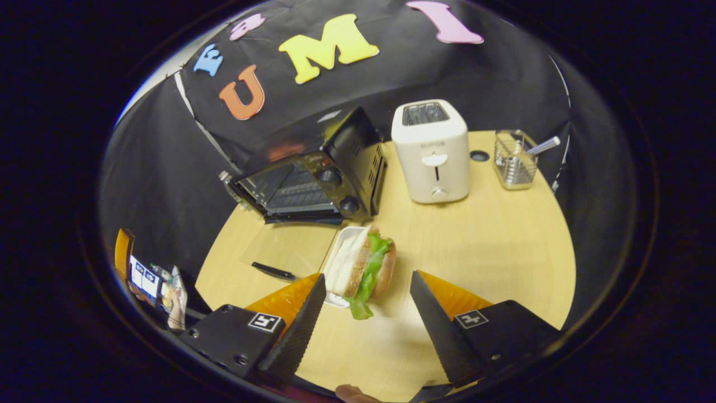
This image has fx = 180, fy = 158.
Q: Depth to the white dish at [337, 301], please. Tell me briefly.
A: I'd estimate 25.6cm.
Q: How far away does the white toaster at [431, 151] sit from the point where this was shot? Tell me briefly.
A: That's 24.6cm.
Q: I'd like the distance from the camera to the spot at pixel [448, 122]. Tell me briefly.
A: 23.2cm from the camera.
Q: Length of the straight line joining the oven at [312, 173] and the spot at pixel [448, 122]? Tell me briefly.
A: 24.2cm
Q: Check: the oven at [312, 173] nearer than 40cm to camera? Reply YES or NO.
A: YES.
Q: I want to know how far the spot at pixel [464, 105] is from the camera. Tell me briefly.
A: I'd estimate 44.2cm.
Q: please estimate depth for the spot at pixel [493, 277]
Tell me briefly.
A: 18.8cm.
